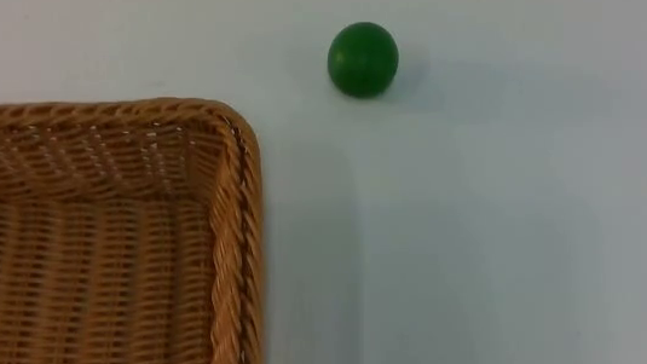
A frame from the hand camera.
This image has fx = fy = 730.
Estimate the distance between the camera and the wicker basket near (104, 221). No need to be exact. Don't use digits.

Forty-two centimetres.

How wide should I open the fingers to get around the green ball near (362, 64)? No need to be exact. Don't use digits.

Four centimetres.

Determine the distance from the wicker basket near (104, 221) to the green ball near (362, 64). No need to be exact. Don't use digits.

Seventeen centimetres.

